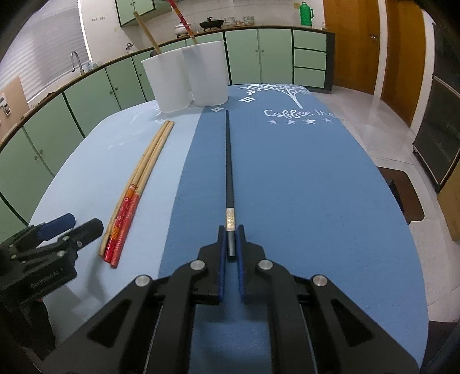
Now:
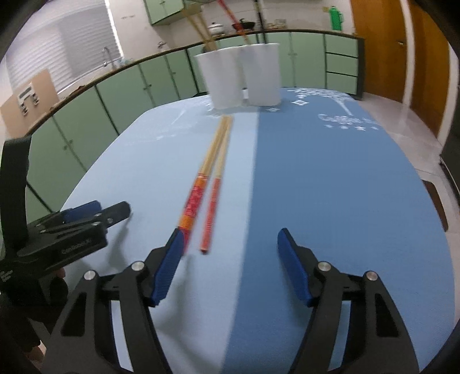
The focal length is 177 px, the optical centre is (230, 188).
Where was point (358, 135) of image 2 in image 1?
[307, 129]
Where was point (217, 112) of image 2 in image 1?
[163, 117]
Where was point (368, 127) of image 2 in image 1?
[319, 120]
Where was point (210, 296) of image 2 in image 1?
hidden
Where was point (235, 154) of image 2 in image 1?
[169, 160]
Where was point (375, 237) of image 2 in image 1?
[311, 245]
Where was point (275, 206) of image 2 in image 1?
[197, 214]
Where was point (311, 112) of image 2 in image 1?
[258, 109]
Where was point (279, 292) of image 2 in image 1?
hidden
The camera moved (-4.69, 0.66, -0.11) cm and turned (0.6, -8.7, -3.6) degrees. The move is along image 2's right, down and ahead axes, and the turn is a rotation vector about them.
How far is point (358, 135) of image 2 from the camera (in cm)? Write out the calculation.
Same point in image 1: (307, 129)
Lens distortion: too large to triangulate
Depth ≈ 20.0 cm
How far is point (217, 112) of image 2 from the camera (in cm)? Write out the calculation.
Same point in image 1: (163, 117)
Lens distortion: too large to triangulate
Depth ≈ 32.1 cm
